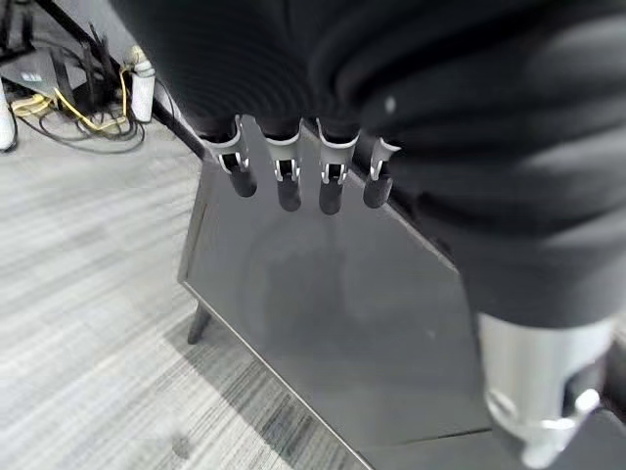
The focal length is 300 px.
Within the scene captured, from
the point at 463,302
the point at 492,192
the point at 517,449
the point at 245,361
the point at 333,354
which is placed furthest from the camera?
the point at 245,361

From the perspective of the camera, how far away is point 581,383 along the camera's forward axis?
0.235 feet

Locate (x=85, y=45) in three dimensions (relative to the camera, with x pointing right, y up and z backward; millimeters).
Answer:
(-693, 609, -891)

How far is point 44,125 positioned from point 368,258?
98.9cm

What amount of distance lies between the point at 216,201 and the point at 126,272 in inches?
16.12

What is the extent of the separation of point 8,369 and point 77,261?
0.232m

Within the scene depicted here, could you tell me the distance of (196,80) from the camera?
0.246 ft

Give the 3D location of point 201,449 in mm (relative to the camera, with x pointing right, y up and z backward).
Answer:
(-205, -343, -528)

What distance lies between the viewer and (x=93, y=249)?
0.672 metres

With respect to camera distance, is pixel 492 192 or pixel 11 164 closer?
pixel 492 192

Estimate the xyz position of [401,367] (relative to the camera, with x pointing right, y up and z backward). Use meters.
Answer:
(0.095, -0.135, -0.356)

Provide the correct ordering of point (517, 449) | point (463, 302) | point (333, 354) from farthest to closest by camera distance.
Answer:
point (333, 354) → point (463, 302) → point (517, 449)

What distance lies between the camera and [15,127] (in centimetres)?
77.9

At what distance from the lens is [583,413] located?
0.083 m

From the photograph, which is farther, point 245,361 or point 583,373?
point 245,361

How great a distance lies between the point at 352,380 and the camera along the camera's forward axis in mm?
418

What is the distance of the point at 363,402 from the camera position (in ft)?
1.409

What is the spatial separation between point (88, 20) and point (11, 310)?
963 mm

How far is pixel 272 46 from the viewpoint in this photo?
0.062 m

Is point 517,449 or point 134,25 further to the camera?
point 517,449

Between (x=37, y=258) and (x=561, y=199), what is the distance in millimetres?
823

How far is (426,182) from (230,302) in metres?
0.494

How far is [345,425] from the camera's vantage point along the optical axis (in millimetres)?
490
